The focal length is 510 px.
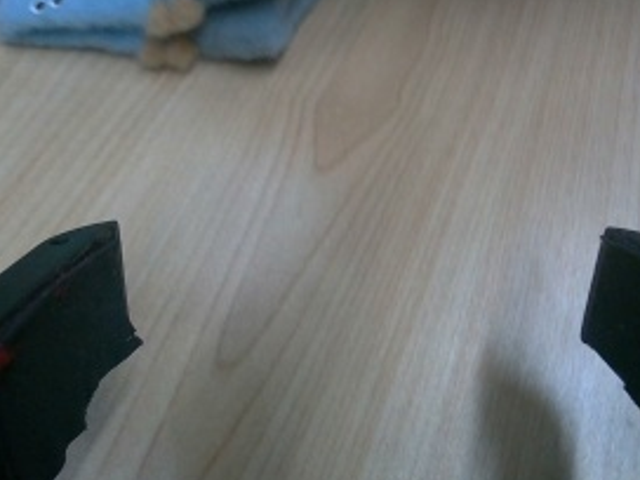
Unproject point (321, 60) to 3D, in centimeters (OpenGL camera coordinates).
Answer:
(0.0, 5.8, -16.3)

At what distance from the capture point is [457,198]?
13.5 cm

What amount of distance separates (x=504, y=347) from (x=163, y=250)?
0.277ft

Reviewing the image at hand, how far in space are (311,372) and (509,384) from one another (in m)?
0.042

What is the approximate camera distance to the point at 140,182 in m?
0.140

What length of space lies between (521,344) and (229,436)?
6.6 centimetres

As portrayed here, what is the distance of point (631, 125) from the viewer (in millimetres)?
146

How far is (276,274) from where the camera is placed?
0.409 feet

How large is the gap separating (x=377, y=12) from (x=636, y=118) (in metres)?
0.088

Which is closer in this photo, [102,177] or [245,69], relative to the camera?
[102,177]

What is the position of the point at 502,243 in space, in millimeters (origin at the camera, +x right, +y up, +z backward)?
(45, -1, -127)

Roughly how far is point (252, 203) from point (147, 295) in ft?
0.117

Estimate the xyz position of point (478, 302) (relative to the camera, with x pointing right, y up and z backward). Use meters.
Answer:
(0.037, -0.014, -0.120)

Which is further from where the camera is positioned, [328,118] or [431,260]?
[328,118]

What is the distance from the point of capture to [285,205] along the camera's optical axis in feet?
0.442

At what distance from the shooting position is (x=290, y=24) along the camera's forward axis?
15.9 cm

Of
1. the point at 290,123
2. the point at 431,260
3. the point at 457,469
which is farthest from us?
the point at 290,123

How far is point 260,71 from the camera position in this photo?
16.2 centimetres

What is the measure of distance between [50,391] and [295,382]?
53 mm

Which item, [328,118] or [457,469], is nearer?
[457,469]

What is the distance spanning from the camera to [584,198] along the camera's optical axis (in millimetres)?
134

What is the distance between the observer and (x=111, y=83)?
0.528ft

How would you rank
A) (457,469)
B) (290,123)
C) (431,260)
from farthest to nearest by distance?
(290,123) > (431,260) > (457,469)
